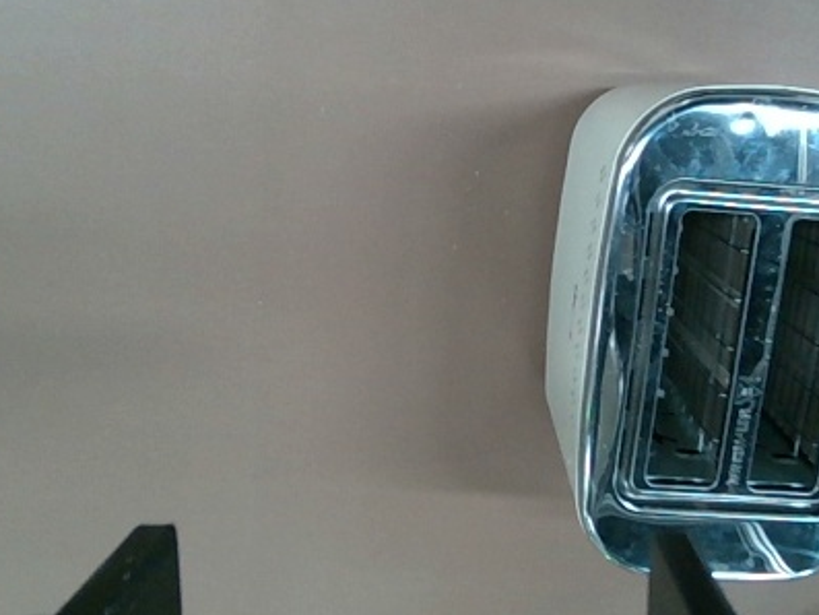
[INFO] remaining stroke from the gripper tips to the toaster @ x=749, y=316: 213 millimeters
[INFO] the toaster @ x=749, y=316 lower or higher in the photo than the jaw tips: higher
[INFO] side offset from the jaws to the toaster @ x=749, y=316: right: 143 millimeters
